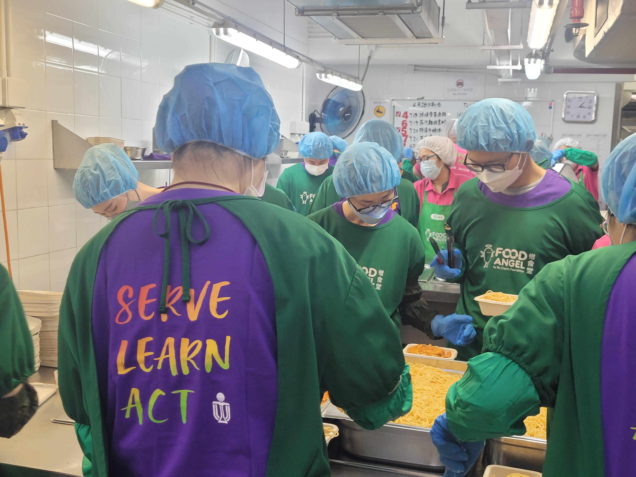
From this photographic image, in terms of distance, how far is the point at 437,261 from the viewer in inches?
107

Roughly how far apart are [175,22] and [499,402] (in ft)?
16.1

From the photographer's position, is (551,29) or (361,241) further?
(551,29)

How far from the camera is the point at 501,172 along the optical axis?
96.1 inches

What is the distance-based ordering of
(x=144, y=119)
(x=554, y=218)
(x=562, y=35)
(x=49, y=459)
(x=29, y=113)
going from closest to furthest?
(x=49, y=459) < (x=554, y=218) < (x=29, y=113) < (x=144, y=119) < (x=562, y=35)

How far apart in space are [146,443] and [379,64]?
9.22 m

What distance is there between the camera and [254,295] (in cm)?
113

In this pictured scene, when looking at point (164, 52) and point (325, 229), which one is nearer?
point (325, 229)

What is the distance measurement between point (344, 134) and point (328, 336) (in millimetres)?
8737

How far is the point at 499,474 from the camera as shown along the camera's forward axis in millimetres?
1682

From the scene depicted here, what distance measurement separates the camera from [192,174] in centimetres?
126

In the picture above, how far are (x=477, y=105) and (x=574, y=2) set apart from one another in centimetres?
157

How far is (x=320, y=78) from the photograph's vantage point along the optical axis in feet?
22.5

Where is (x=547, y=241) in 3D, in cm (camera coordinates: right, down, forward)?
(99, 1, 238)

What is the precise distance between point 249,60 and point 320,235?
19.3ft

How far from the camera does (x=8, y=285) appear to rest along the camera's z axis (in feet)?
4.42

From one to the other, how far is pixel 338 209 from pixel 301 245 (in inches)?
61.0

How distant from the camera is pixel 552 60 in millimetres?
8305

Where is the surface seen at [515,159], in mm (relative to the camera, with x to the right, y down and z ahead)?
(883, -354, 2461)

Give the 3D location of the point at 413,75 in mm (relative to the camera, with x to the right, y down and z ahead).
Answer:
(1657, -2850, 9594)

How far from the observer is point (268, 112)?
1381mm

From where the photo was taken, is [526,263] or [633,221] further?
[526,263]

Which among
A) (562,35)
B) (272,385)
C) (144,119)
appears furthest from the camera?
(562,35)
